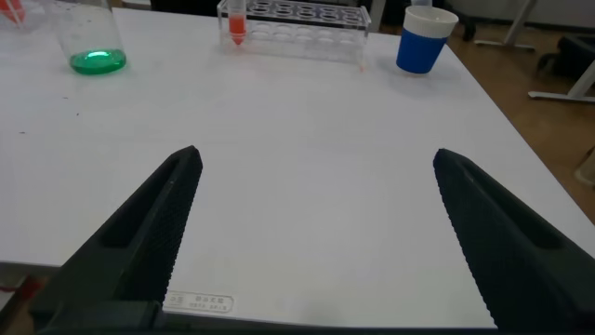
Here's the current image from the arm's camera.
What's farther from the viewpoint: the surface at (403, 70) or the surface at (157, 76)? The surface at (403, 70)
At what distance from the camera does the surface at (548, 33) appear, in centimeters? About 305.7 cm
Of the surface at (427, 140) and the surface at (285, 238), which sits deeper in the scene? The surface at (427, 140)
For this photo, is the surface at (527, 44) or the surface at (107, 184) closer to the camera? The surface at (107, 184)
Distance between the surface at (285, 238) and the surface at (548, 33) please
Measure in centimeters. About 408.4 cm
